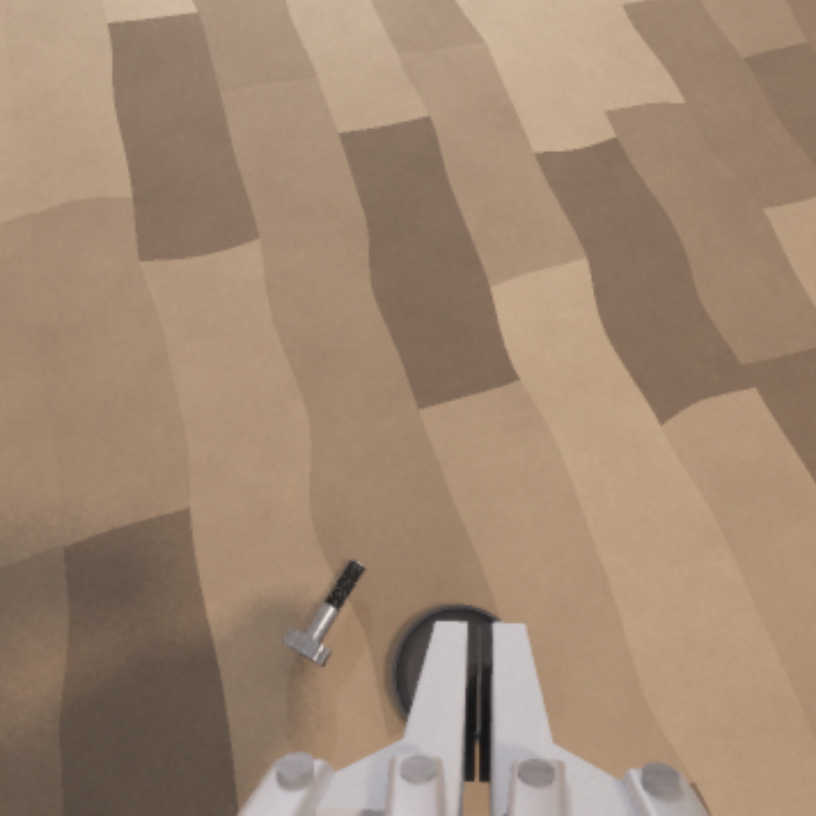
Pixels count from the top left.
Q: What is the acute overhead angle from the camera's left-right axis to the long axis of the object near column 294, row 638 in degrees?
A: 59
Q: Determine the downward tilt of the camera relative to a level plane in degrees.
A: 64
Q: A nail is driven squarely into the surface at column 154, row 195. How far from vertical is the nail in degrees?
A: 0
